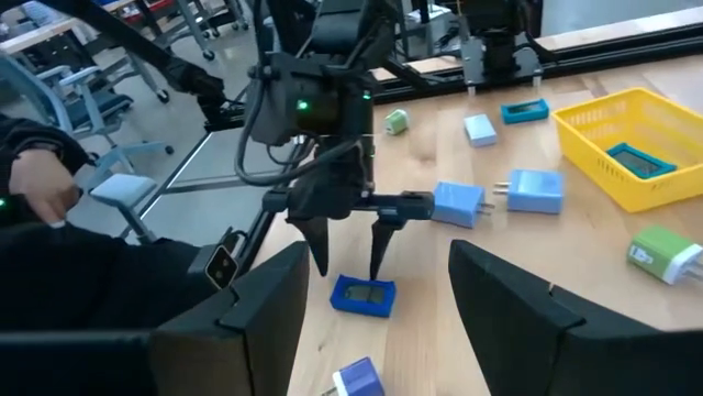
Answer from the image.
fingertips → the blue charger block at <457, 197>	13.0 in
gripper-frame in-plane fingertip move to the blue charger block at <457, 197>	right: 4.5 in and down: 3.6 in
